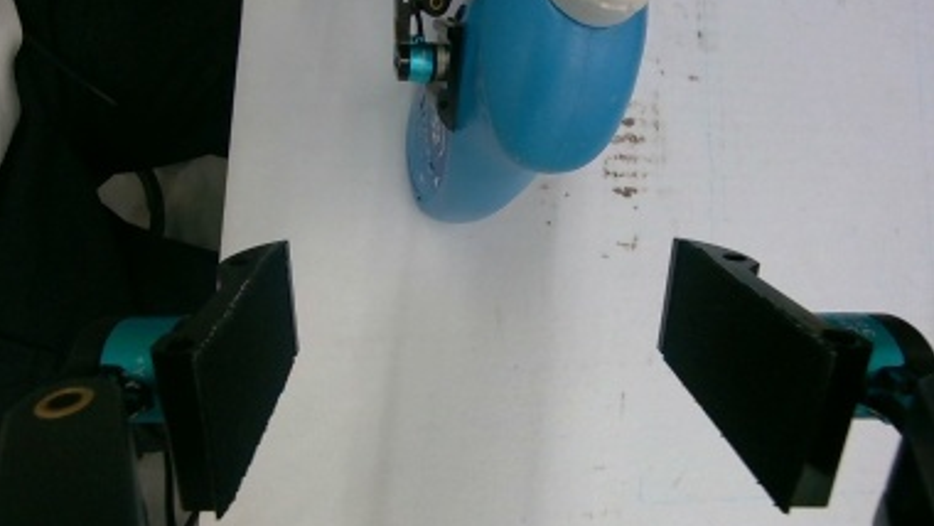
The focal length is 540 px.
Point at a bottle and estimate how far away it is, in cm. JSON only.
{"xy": [554, 13], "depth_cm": 14.5}
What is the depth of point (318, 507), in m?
0.282
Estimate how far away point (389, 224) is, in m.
0.304
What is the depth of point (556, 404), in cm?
31.2
